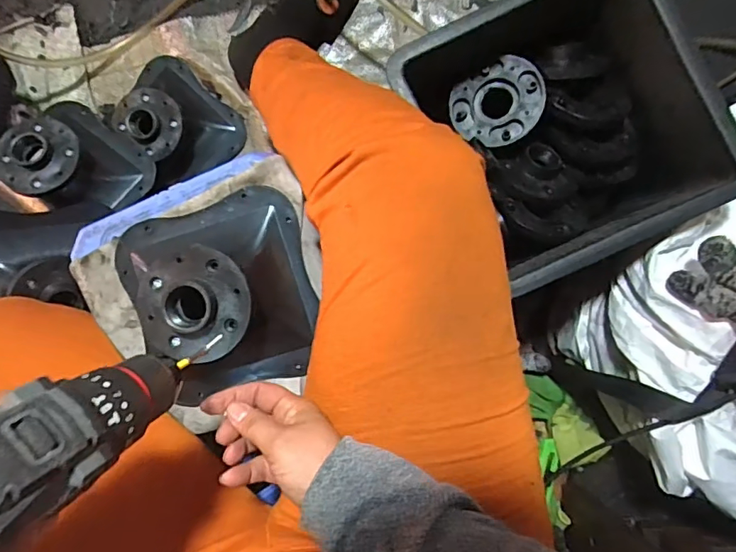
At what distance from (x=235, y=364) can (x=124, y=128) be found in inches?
16.10

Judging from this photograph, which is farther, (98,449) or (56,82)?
(56,82)

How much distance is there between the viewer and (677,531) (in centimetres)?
69.2

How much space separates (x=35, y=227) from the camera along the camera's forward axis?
57.5cm

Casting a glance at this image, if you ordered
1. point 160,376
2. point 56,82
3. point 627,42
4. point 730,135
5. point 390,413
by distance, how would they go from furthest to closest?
point 56,82 > point 627,42 > point 730,135 > point 390,413 > point 160,376

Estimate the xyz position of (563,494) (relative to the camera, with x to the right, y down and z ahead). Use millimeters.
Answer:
(283, 317, 734)

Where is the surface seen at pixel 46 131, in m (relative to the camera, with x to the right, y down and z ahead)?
(-0.386, -0.173, 0.580)

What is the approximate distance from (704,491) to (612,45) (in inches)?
19.36

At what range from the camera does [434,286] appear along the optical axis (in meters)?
0.35

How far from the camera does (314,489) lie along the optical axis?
314 millimetres

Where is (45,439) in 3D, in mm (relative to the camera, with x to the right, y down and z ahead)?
(-135, 68, 202)

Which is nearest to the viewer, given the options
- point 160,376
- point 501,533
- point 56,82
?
point 160,376

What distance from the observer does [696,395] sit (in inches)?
20.43

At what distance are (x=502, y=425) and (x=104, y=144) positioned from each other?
2.001 ft

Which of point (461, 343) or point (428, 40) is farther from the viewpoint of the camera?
point (428, 40)

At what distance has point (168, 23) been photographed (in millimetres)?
726

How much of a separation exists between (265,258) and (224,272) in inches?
2.59

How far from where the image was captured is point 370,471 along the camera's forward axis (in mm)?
317

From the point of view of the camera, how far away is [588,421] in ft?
2.35

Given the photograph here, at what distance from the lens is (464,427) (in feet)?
1.14

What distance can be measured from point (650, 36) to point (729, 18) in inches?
14.50

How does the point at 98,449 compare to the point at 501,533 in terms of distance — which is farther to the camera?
the point at 501,533

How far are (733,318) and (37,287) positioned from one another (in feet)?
2.32
